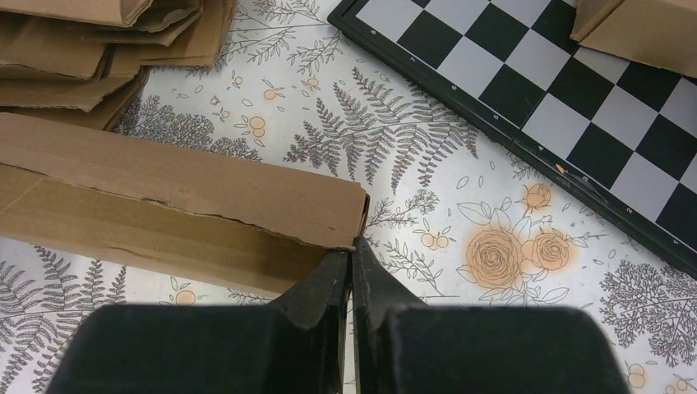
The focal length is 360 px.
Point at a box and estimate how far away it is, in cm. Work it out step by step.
Position in the image: (144, 229)
Edge pixels: (161, 272), (186, 149)
Apparent span = √((186 - 161)² + (272 - 149)²) = 126 px
Real span ≈ 5.4 cm
Distance = focal length × real span / apparent span = 360 × 5.4 / 126 = 15.4 cm
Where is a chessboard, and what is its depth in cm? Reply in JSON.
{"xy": [587, 111], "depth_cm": 24.8}
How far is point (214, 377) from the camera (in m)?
0.029
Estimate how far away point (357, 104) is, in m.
0.267
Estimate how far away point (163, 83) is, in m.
0.266
